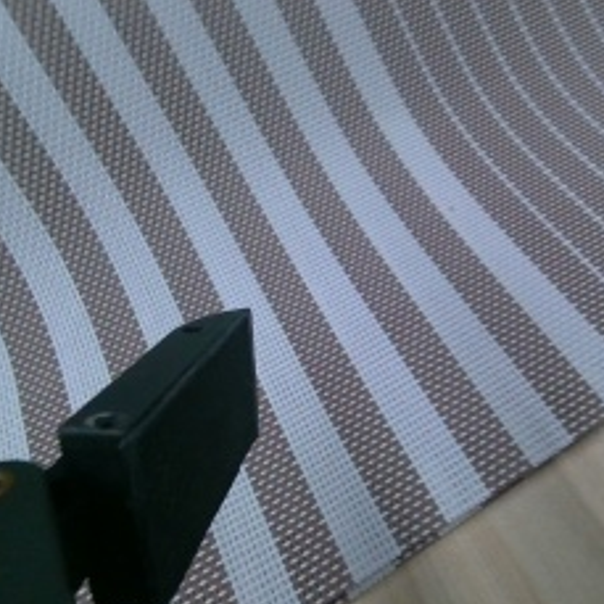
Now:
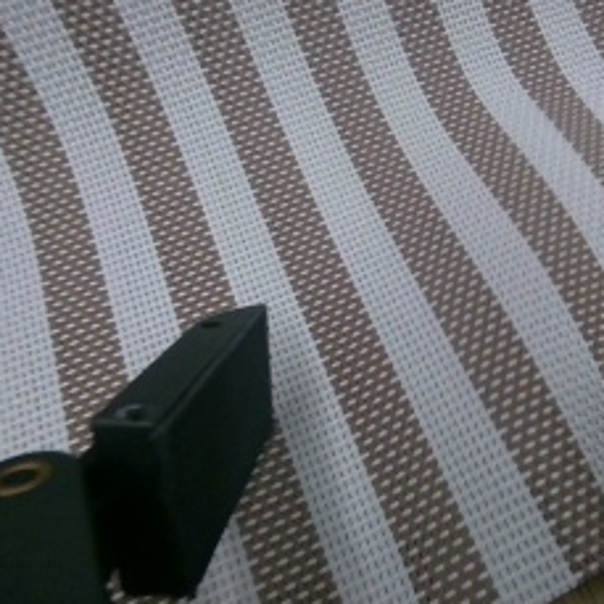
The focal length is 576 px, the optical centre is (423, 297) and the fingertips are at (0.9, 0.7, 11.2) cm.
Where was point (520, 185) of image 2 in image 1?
[365, 263]
